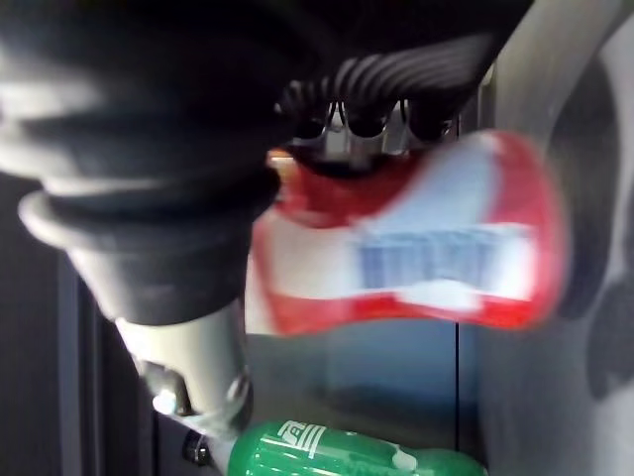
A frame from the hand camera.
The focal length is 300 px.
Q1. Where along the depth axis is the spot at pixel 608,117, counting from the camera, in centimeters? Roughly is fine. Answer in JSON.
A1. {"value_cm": 8}

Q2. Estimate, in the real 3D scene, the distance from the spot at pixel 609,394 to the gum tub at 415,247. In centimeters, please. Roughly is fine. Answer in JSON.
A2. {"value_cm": 7}

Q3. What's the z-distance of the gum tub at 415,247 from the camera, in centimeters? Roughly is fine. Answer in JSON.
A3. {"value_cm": 9}

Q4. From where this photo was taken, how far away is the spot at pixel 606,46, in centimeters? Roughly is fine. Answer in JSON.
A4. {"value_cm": 8}

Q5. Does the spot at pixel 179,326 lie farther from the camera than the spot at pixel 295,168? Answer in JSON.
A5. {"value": false}

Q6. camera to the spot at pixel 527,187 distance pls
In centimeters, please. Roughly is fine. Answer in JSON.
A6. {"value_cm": 8}

